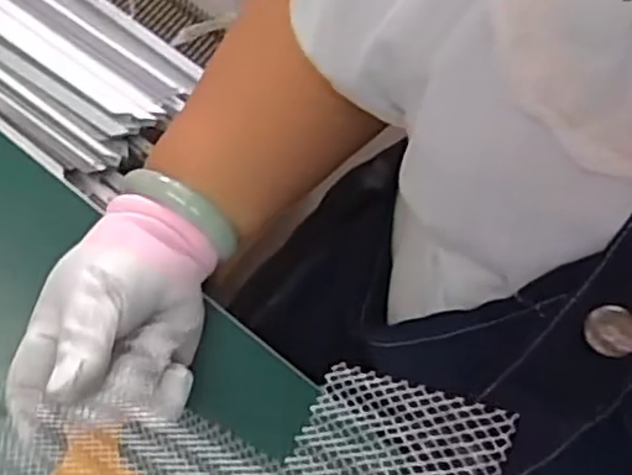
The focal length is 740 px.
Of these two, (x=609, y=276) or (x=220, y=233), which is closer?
(x=609, y=276)

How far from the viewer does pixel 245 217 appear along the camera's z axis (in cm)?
39.1

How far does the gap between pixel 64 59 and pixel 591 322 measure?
49.1 centimetres

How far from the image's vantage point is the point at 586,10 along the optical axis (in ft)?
0.625

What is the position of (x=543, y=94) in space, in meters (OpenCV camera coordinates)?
(0.061, -0.039, 0.208)

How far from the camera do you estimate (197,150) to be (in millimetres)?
383

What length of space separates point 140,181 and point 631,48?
0.823 ft

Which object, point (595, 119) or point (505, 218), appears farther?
point (505, 218)

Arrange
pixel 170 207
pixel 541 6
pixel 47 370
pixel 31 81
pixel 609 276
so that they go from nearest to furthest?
pixel 541 6 → pixel 609 276 → pixel 47 370 → pixel 170 207 → pixel 31 81

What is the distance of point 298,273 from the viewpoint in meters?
0.516

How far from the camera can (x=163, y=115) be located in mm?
596

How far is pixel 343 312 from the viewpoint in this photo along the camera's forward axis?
51.8 centimetres

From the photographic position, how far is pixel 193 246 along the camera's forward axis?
374mm

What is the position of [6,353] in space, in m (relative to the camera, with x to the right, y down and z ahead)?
(-0.244, 0.092, 0.564)

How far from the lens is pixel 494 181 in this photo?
23.5 centimetres

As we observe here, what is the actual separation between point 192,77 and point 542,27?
0.461 m

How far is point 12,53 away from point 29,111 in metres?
0.055

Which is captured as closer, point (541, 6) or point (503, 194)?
point (541, 6)

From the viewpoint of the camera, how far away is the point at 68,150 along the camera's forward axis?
56.7 cm

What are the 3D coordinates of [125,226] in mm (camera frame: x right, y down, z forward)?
(-95, -5, 359)

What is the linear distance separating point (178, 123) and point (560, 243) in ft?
0.726

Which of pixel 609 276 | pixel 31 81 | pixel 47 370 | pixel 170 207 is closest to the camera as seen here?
pixel 609 276
